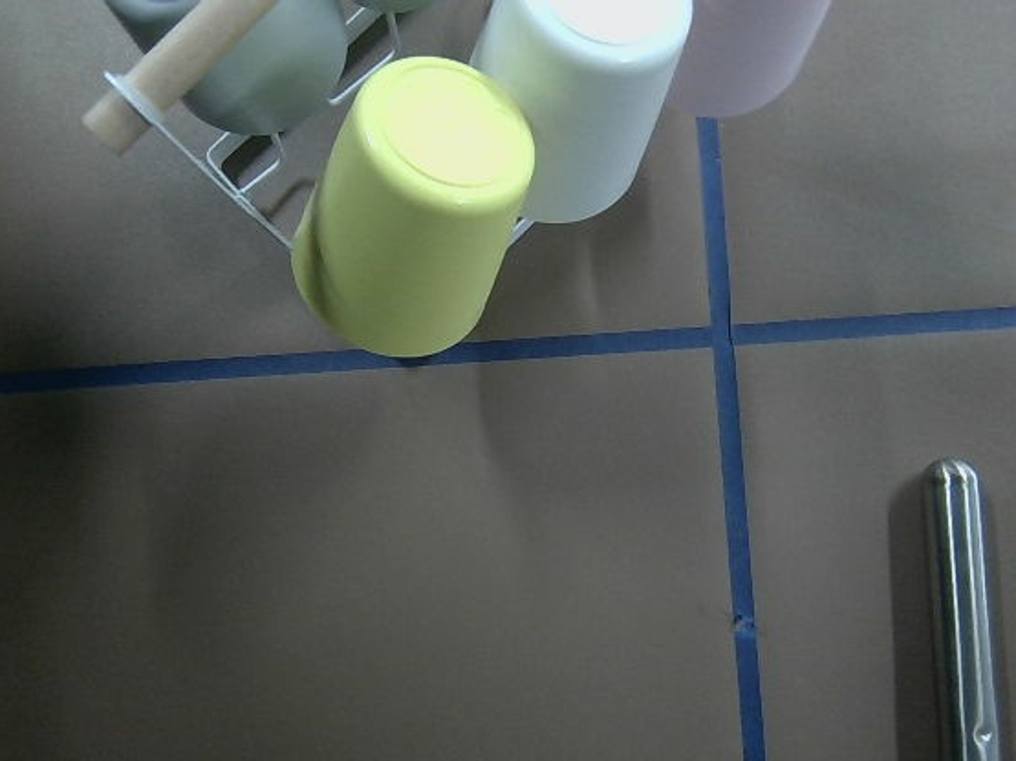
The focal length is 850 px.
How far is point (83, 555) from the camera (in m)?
0.40
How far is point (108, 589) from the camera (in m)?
0.40
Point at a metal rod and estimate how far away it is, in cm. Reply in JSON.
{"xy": [965, 668], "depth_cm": 37.5}
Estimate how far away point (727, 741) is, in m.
0.39
